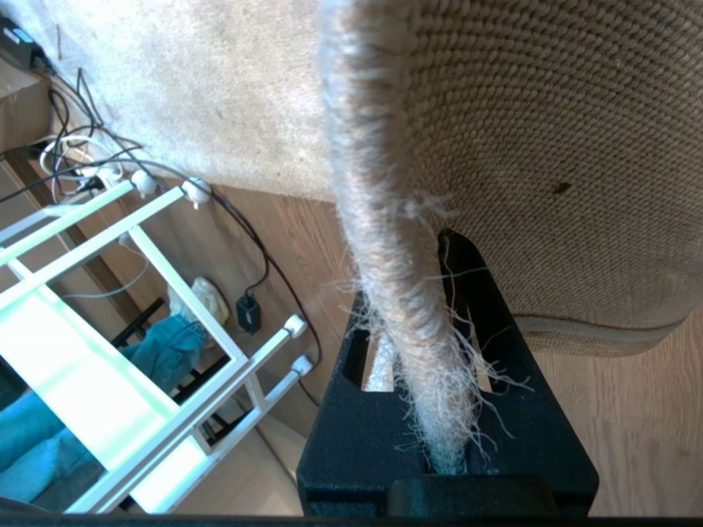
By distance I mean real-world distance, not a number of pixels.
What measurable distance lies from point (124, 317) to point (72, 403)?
1.100 meters

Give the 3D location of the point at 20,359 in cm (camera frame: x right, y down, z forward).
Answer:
(-79.1, 23.0, 118.4)

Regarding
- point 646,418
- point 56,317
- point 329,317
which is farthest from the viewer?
point 56,317

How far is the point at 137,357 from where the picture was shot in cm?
126.3

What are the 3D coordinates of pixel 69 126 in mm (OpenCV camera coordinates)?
(-688, -333, 1208)

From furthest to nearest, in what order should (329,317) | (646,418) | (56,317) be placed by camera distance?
(56,317)
(329,317)
(646,418)

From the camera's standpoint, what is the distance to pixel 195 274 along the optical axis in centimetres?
136.6

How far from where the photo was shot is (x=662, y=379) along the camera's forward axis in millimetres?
494

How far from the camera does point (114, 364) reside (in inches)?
40.81

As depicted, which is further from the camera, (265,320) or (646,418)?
(265,320)

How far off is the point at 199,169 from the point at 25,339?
710 millimetres

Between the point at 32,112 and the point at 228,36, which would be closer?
the point at 228,36

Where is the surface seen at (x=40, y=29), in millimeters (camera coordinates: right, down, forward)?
(-615, -464, 986)

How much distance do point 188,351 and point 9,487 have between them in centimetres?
46.9

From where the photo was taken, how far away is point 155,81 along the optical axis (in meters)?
0.808

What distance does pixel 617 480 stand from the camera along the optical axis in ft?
2.171

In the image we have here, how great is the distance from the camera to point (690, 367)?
18.15 inches

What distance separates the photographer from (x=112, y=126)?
3.461ft

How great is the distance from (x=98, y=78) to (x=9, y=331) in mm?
711

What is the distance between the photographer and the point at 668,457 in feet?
1.853

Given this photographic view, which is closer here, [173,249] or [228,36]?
[228,36]

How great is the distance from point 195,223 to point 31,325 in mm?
500

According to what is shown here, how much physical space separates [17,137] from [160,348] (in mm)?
631
